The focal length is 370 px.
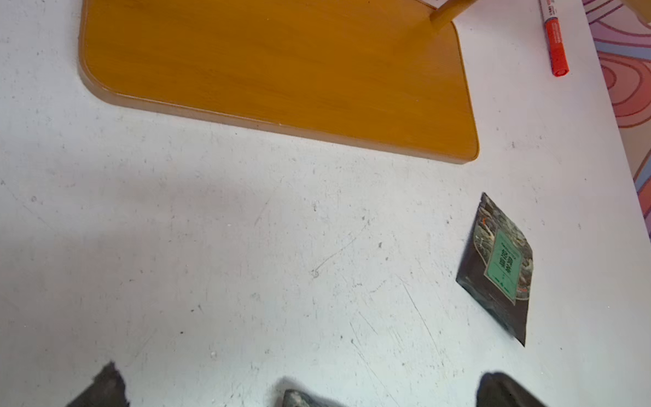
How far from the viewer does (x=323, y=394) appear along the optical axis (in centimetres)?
19.8

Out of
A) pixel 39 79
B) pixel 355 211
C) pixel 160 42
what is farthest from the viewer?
pixel 355 211

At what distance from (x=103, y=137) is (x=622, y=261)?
1.823ft

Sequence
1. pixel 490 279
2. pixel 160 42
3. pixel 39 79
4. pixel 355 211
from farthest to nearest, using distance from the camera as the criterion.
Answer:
pixel 490 279 → pixel 355 211 → pixel 160 42 → pixel 39 79

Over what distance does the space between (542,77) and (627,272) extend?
0.241 metres

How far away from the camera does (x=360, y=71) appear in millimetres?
255

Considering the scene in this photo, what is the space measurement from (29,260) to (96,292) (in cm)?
2.7

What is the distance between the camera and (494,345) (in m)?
0.291

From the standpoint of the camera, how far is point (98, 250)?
15.0 centimetres

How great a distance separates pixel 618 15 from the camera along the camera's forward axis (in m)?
0.652

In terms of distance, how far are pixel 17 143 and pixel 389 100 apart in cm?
21.8

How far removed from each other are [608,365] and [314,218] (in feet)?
1.175

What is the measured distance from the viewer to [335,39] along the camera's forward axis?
24.7 centimetres

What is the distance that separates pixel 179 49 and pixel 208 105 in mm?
31

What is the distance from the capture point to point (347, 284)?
22.2 centimetres

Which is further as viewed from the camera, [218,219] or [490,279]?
[490,279]

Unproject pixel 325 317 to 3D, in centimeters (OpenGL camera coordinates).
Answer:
(-0.1, -5.9, -20.8)

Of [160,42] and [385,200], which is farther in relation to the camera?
[385,200]

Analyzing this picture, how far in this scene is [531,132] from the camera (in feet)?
1.337

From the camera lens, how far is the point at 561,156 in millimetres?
439

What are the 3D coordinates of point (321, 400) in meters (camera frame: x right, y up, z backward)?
(-0.003, -0.096, -0.197)

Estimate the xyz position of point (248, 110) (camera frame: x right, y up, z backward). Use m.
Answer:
(-0.042, 0.048, -0.196)

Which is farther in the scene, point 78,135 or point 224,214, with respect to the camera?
point 224,214
